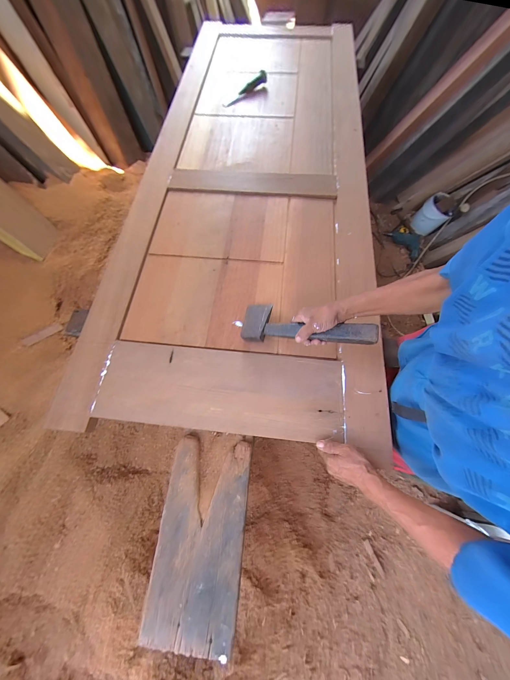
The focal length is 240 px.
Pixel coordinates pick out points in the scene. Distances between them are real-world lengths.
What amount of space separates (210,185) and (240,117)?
44.1cm

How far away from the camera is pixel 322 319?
53.0 cm

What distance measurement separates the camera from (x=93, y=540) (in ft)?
2.17

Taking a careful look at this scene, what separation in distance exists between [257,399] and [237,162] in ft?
2.85

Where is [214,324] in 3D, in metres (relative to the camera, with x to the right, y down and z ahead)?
(-0.114, -0.042, 0.672)

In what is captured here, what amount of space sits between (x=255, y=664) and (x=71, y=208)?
1760 mm

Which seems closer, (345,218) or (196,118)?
(345,218)

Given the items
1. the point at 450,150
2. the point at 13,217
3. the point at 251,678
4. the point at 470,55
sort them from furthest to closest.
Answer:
the point at 450,150
the point at 470,55
the point at 251,678
the point at 13,217

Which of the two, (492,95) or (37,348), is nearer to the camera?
(37,348)

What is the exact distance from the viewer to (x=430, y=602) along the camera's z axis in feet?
3.29

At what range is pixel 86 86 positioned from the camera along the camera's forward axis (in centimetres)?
84.7

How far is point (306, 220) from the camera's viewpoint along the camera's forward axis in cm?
80.8

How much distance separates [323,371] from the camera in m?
0.60

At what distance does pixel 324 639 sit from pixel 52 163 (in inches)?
79.62

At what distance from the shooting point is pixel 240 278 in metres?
0.72

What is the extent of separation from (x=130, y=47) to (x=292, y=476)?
1.95 metres

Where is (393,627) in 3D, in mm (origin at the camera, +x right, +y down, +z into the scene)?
(593, 1228, 1019)

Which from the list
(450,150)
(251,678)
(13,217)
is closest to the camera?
(13,217)

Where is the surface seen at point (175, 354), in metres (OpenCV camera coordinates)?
(-0.210, 0.039, 0.633)

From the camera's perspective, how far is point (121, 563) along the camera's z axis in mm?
663

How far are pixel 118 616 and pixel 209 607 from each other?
44.7 cm

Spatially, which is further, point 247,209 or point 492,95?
point 492,95

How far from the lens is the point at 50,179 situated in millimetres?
778
